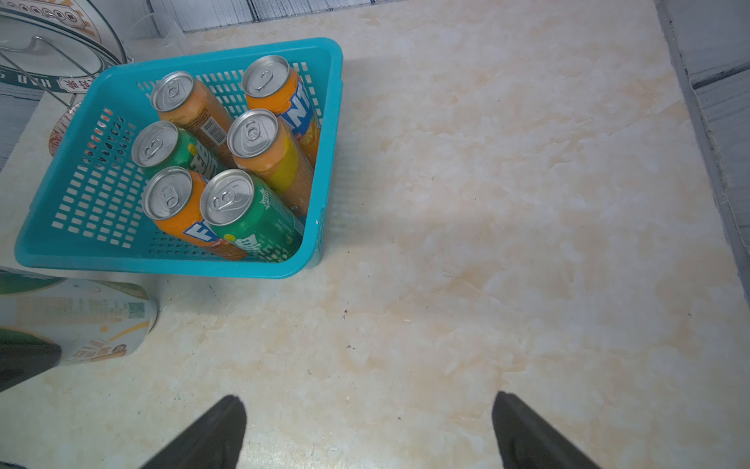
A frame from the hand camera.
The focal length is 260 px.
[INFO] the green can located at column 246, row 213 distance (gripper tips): 19.1 cm.
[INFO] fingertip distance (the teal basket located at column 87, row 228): 43.2 cm.
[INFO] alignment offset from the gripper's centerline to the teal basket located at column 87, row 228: 35.7 cm to the left, 3.8 cm down.
